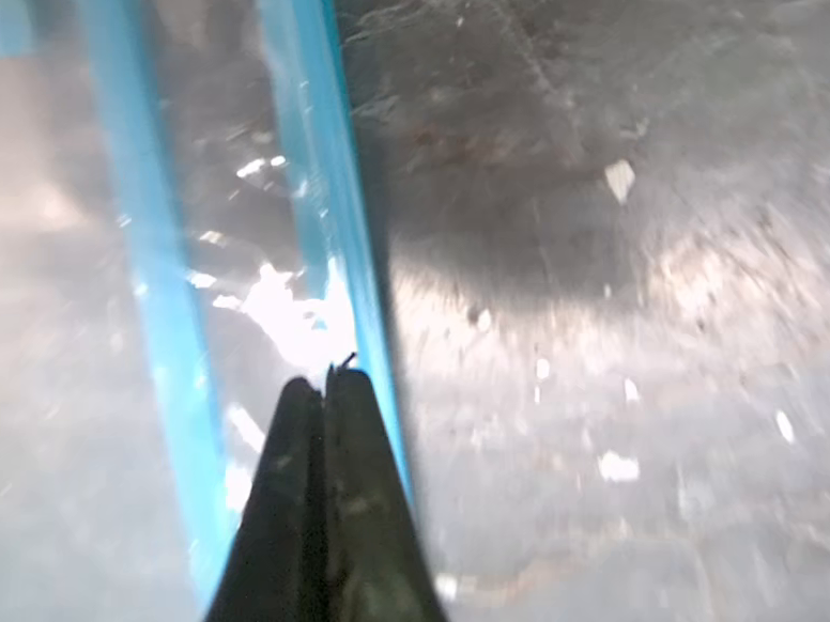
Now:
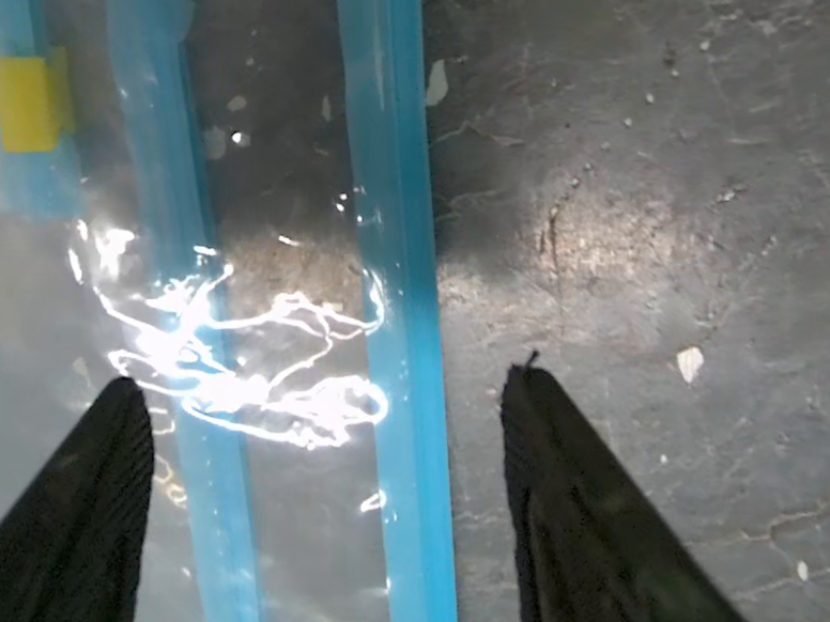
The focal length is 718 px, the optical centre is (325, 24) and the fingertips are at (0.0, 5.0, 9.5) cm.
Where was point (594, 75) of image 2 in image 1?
out of view
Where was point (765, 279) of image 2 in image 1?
[688, 79]
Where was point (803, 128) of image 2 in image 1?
out of view
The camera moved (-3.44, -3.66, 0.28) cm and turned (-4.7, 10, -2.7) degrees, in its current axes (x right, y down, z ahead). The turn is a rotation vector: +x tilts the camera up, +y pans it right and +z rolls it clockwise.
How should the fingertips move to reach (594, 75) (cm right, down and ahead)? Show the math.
In image 1: out of view, so can't triangulate
Depth ≈ 10.7 cm
Right of the camera = (x - centre x) · depth / focal length = (594 - 325) · 10.7 / 718 = 4.0 cm
Down from the camera = (y - centre y) · depth / focal length = (75 - 24) · 10.7 / 718 = 0.8 cm
Offset = (right, down, depth) - fingertips = (4.0, 0.8, 10.7) - (0.0, 5.0, 9.5) = (4.0, -4.2, 1.2) cm
Between the fingers? no
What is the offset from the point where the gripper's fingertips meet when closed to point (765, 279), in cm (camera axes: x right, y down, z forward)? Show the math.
In image 1: (688, 79)
Lens distortion: small
Without the rotation = (688, 79) rotated by (4.7, -10, 2.7) degrees = (540, 31)
Parallax in y = 31 - 279 = -248 px
Pixels from centre = 31 - 24 = 7 px
Depth = (focal length · move down - pixels from centre · move ahead) / parallax = (718 · (-3.66) - 7 · 0.28) / (-248) = (-2627.88 - 1.96) / (-248) = -2629.84 / (-248) = 10.6 cm
Right of the camera ≈ 6.5 cm
Down from the camera ≈ 3.5 cm
Offset = (right, down, depth) - fingertips = (6.5, 3.5, 10.6) - (0.0, 5.0, 9.5) = (6.5, -1.5, 1.1) cm
Between the fingers? no
